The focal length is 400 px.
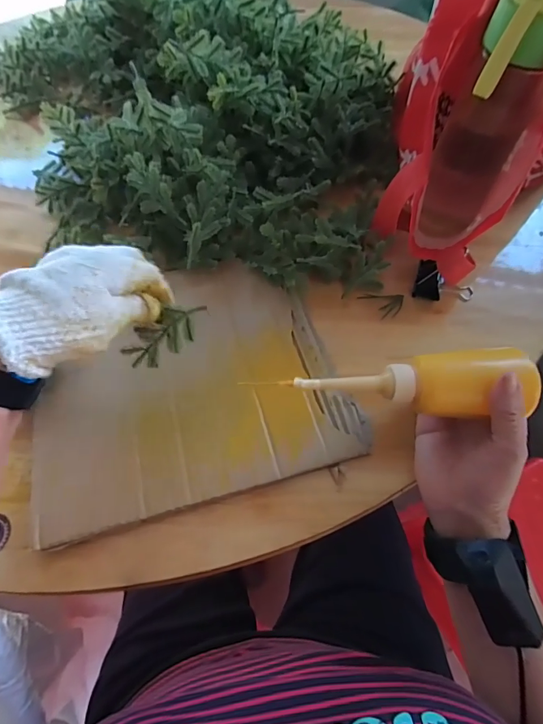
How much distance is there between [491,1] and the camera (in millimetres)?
320

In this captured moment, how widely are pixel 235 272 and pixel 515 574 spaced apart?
359 mm

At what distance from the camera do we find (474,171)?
1.367 ft

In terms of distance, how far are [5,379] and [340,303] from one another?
317mm

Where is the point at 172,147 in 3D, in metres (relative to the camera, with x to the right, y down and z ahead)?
(-0.110, -0.239, 0.445)

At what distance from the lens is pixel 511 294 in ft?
1.44

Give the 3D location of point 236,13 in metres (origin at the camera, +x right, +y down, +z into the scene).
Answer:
(-0.045, -0.451, 0.517)

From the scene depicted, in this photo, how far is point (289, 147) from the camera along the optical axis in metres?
0.47

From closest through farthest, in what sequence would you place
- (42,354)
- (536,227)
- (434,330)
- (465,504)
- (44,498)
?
(42,354) → (465,504) → (44,498) → (434,330) → (536,227)

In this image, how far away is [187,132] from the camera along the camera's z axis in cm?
44.7

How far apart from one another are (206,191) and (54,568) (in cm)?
37.6

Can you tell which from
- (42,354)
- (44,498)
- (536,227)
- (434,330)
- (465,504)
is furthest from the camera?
(536,227)

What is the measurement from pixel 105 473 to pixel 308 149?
42.0 centimetres

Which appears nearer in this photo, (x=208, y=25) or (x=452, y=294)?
(x=452, y=294)

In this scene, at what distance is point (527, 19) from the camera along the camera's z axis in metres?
0.29

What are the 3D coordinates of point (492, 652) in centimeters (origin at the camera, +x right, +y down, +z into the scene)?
(15.9, 20.8, 28.7)

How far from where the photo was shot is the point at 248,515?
0.33 meters

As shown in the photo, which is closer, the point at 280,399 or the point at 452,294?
the point at 280,399

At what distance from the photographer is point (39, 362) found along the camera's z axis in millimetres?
244

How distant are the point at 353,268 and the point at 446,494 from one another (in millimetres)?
251

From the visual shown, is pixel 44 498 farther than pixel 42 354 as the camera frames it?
Yes

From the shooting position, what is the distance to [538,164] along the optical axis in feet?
1.53
